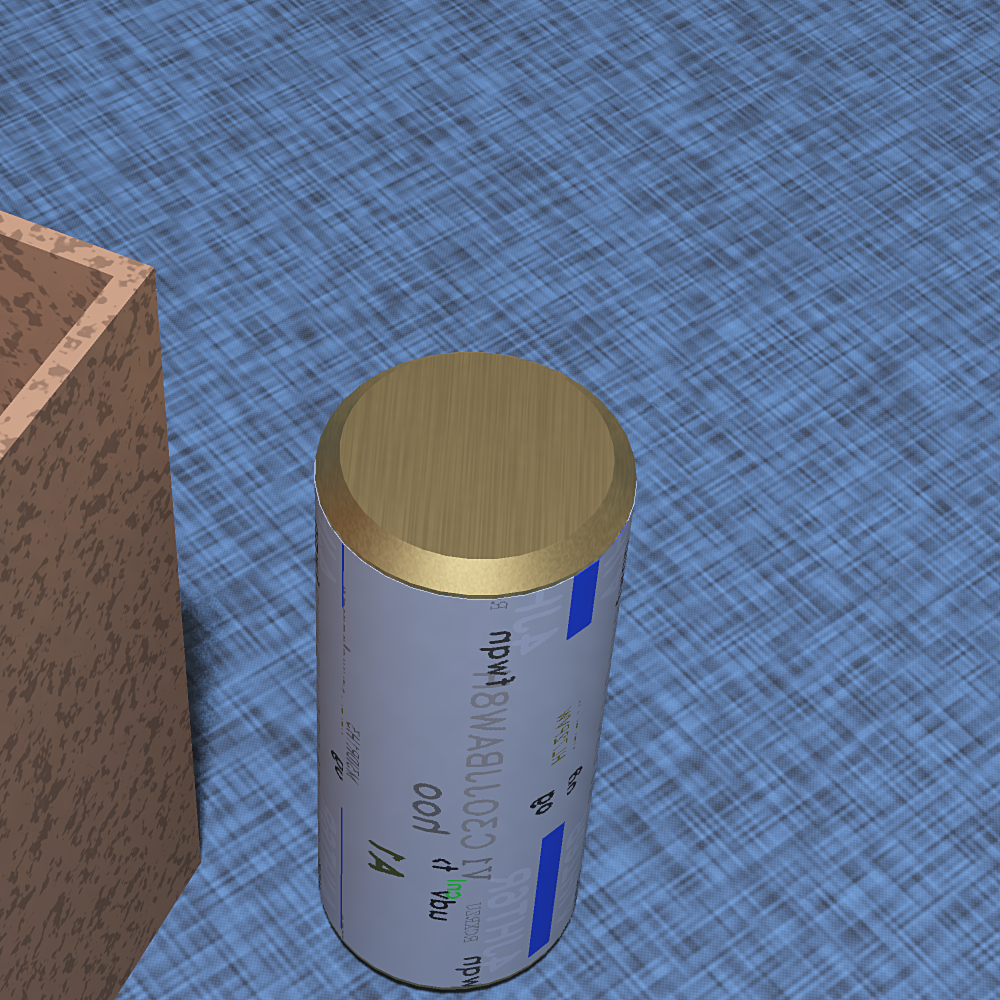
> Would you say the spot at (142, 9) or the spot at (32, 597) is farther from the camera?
the spot at (142, 9)
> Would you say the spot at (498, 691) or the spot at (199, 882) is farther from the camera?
the spot at (199, 882)
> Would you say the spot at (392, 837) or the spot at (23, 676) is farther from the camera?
the spot at (392, 837)
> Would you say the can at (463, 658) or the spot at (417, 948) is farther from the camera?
the spot at (417, 948)
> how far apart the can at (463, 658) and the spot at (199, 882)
12.6 centimetres
